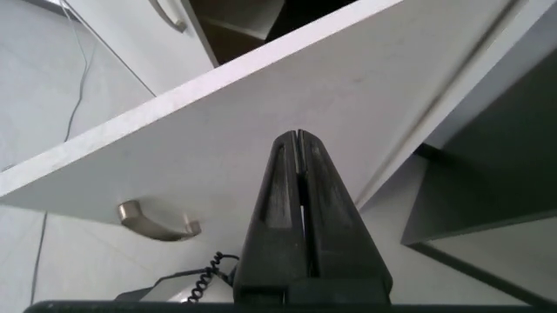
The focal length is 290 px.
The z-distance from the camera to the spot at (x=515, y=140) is 46.8 cm.
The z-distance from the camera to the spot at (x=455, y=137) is 80.2 cm.
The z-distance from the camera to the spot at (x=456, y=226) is 54.5 cm.
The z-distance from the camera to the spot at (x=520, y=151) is 43.9 cm.
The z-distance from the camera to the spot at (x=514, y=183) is 41.7 cm.
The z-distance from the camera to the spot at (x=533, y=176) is 38.3 cm.
